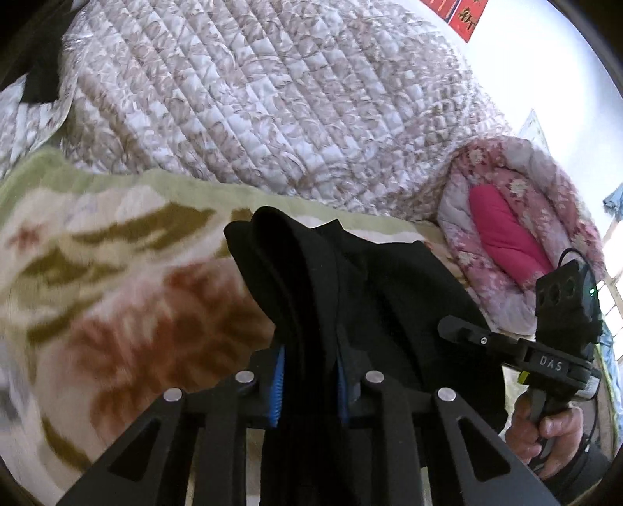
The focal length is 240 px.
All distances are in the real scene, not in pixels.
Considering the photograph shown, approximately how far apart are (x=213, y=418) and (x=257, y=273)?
7.8 cm

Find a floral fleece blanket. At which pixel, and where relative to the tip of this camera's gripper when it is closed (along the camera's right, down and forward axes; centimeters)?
(117, 296), offset (-18.0, -0.8, 4.3)

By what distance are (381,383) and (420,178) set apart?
53.3 centimetres

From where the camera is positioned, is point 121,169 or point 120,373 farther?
point 121,169

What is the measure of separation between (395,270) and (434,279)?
0.121 ft

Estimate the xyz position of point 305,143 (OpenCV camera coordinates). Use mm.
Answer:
(-3, -213, 372)

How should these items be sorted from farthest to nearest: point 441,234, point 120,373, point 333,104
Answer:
1. point 441,234
2. point 333,104
3. point 120,373

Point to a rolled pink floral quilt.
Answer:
[518, 230]

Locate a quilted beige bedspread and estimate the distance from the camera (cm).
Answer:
[273,97], 31.9 cm

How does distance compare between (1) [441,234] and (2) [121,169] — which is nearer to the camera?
(2) [121,169]

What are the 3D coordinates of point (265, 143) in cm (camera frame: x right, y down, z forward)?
(-6.9, -20.4, 35.0)

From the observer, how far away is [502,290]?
395mm

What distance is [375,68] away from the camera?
305 mm

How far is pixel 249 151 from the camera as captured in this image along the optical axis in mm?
349

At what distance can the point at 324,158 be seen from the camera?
0.392m

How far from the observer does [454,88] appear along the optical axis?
33.8 centimetres

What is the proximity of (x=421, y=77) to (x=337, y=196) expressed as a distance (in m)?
0.316

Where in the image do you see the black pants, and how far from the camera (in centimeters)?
(389, 284), 18.2 centimeters

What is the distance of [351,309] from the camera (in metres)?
0.155

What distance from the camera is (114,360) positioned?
14.0cm

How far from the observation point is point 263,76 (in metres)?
0.293
